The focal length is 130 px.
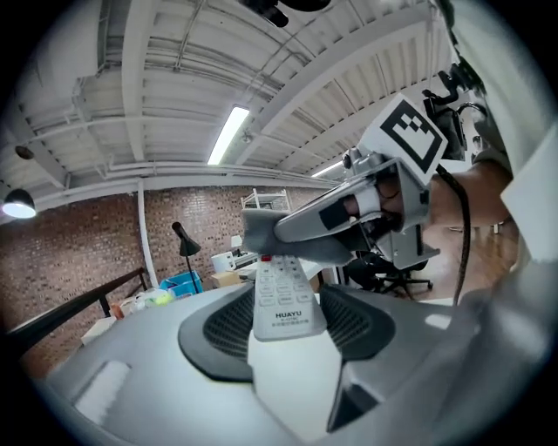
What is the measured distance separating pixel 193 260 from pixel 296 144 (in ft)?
11.301

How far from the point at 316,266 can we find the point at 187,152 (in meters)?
2.962

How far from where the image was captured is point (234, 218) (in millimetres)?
2929

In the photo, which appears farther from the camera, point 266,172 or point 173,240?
point 266,172

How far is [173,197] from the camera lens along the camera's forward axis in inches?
84.30

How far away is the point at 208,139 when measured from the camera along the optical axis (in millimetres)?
2022

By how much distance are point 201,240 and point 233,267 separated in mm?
1637

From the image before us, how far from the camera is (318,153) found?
3609 millimetres

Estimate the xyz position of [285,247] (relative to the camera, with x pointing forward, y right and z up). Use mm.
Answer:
(135, 4, -29)

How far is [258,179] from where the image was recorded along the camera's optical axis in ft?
11.620

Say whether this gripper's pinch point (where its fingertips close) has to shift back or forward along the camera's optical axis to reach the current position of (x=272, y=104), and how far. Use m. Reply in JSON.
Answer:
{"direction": "forward", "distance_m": 1.466}

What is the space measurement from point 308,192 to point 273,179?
1.711 m

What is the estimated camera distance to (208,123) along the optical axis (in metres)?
1.353

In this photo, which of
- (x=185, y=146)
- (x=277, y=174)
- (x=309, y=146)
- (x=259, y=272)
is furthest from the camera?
(x=277, y=174)

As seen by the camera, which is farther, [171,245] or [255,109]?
[171,245]

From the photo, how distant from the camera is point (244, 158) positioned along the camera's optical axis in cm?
247.6

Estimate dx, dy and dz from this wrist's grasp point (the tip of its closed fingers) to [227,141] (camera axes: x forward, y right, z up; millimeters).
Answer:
(1431, -724, 1111)

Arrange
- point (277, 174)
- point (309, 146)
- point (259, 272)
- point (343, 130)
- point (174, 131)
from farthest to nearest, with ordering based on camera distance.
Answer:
point (277, 174) → point (309, 146) → point (343, 130) → point (174, 131) → point (259, 272)

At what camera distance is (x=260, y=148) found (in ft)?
9.067

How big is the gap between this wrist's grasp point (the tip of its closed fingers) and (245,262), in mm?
2227

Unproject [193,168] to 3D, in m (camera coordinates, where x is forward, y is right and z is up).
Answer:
(2.134, -1.656, 0.981)

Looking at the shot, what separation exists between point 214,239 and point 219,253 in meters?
0.286

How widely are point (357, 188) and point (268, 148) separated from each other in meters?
3.250

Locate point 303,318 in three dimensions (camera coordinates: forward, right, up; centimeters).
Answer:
(7.2, 1.4, -6.3)

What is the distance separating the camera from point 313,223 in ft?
0.359

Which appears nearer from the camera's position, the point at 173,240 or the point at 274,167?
the point at 173,240

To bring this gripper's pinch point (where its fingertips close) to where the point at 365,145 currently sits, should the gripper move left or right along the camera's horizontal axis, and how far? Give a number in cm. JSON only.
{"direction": "right", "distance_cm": 7.5}
